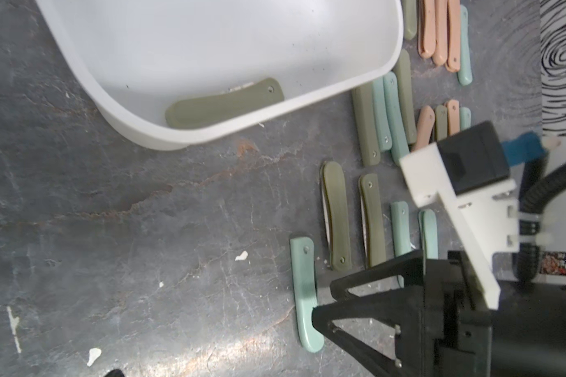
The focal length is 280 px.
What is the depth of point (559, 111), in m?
0.54
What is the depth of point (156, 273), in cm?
19.1
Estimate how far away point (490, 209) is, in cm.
15.7
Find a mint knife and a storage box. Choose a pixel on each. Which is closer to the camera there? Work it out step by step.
Mint knife: pixel (305, 274), depth ≈ 24.4 cm
Storage box: pixel (206, 26), depth ≈ 21.0 cm
Compare the depths: 21.0 < 24.4
Closer: storage box
